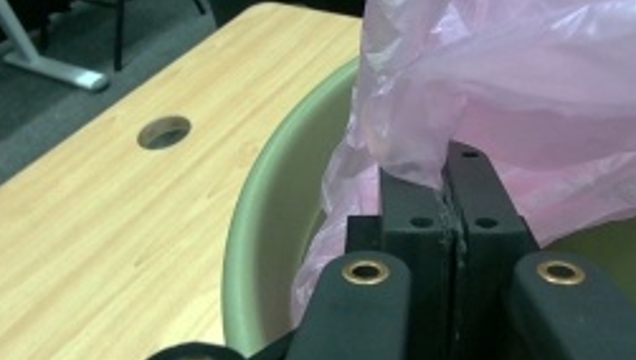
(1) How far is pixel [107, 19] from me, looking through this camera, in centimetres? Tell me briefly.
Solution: In this image, the depth of pixel [107, 19] is roughly 220.9 cm.
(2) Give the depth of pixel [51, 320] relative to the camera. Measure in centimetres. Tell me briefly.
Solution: Looking through the camera, pixel [51, 320] is about 38.9 cm away.
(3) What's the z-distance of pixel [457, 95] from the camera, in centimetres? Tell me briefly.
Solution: The estimated depth of pixel [457, 95] from the camera is 10.0 cm.
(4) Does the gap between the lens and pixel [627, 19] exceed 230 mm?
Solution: no
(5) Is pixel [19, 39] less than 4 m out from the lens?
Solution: yes
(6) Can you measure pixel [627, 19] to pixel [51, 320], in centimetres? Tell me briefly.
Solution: The estimated distance from pixel [51, 320] to pixel [627, 19] is 39.5 cm.
